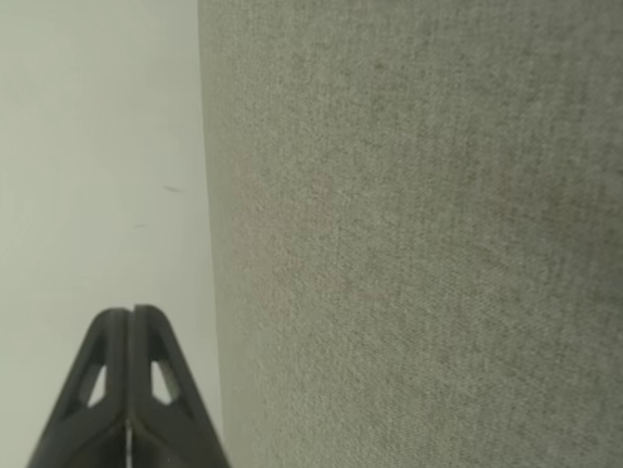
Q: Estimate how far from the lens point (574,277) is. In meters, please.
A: 0.124 m.
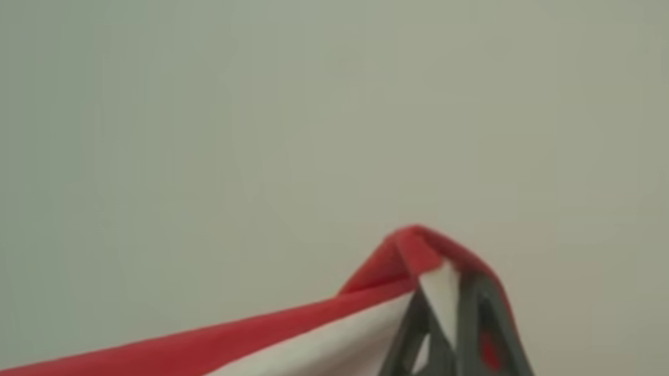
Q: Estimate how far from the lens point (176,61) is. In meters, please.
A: 0.478 m.
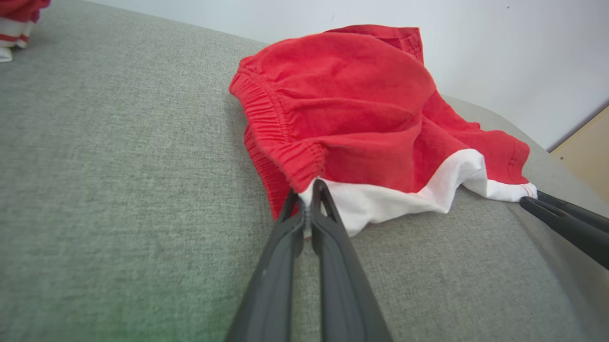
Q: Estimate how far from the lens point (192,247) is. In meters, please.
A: 0.092 m.
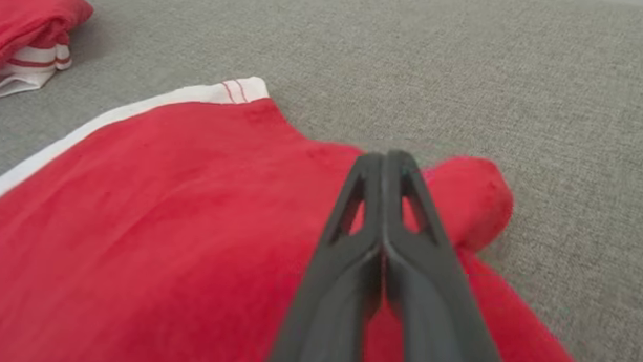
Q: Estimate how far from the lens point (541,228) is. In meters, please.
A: 0.160 m.
